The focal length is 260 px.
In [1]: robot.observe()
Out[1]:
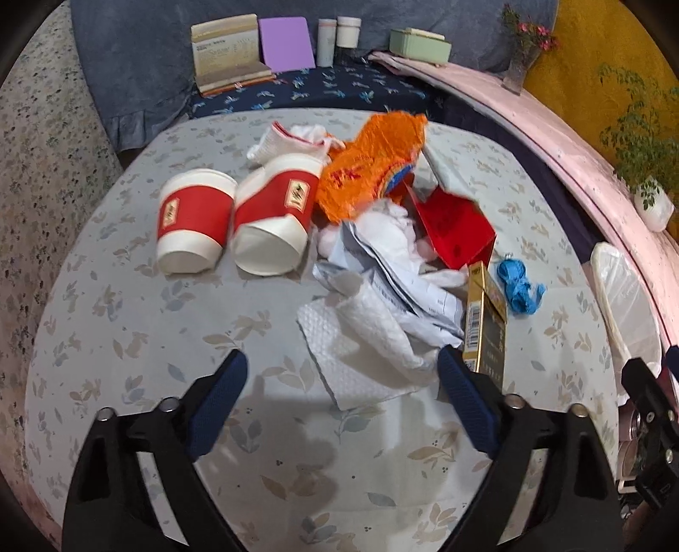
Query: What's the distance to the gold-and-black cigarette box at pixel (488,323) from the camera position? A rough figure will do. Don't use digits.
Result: sixteen centimetres
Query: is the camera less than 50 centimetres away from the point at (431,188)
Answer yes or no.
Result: yes
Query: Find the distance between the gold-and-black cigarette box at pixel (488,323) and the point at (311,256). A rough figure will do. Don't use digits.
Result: fifteen centimetres
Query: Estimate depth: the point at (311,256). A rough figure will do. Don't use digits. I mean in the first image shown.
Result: twenty-one centimetres
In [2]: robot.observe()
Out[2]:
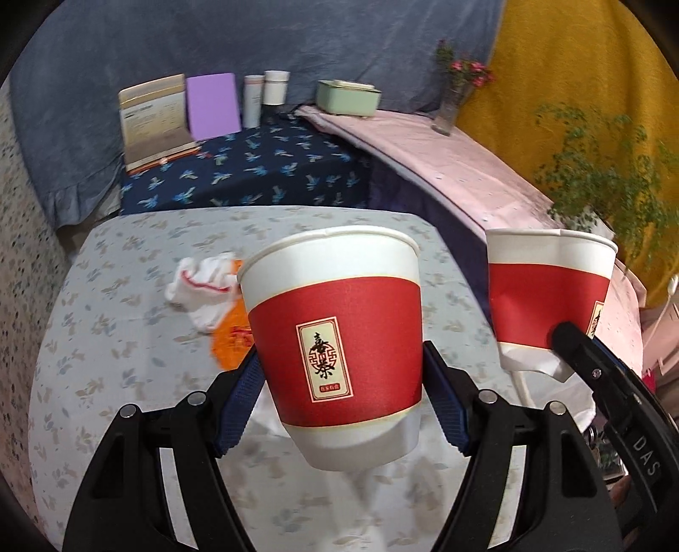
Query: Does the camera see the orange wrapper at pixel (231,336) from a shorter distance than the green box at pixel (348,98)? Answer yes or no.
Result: yes
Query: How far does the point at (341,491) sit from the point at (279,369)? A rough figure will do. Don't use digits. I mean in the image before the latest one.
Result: nine centimetres
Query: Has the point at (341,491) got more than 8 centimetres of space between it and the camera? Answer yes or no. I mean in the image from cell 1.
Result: yes
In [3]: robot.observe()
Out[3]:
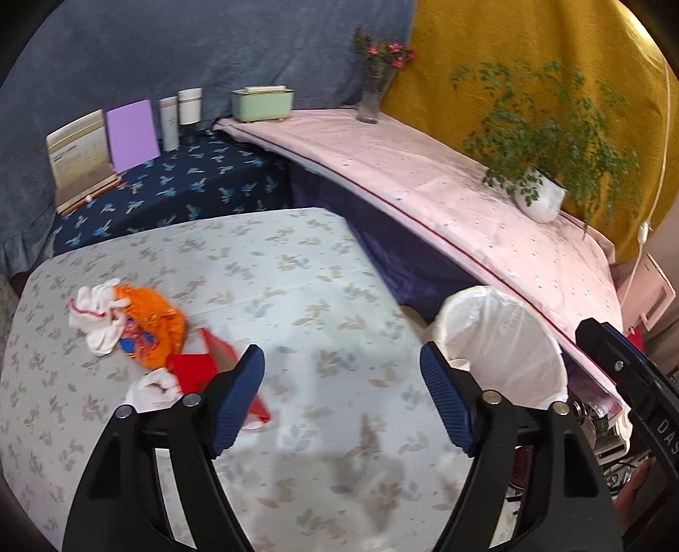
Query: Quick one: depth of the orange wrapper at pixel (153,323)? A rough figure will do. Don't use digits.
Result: twenty-three centimetres
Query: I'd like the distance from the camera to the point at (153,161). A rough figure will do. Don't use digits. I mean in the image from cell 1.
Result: thirty centimetres
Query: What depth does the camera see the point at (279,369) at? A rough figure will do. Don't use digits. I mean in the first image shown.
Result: sixteen centimetres
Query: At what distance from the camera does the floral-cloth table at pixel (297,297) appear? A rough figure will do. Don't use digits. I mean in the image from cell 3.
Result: thirty-two centimetres
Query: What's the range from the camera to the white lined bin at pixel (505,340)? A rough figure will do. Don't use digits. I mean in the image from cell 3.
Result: forty-one centimetres
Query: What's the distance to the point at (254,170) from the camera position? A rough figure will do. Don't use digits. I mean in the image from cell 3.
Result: sixty-seven centimetres
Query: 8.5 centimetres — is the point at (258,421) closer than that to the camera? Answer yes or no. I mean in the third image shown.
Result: no
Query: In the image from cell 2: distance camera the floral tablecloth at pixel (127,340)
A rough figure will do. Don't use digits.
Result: twenty-three centimetres
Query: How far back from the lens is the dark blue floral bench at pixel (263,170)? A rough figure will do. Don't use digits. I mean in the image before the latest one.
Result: fifty-seven centimetres
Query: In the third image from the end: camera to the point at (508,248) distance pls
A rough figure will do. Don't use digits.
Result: twenty-four centimetres
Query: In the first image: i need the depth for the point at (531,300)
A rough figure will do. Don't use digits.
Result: eighteen centimetres
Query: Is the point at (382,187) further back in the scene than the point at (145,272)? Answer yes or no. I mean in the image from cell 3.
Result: yes
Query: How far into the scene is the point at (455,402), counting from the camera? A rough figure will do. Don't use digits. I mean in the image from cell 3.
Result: seven centimetres
